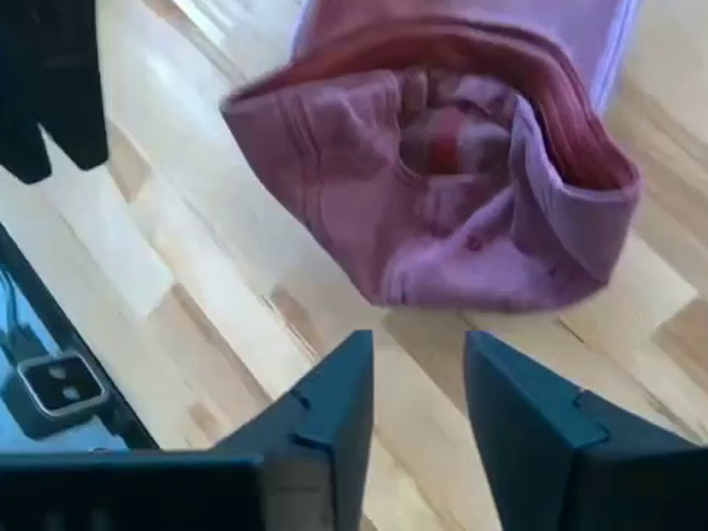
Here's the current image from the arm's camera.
For the fingers to point straight at the hat located at x=446, y=192, how much horizontal and vertical travel is needed?
Answer:
0.9 inches to the right, then 0.1 inches up
Find the distance between the hat located at x=446, y=192 and the camera.
Answer:
about 10.1 inches
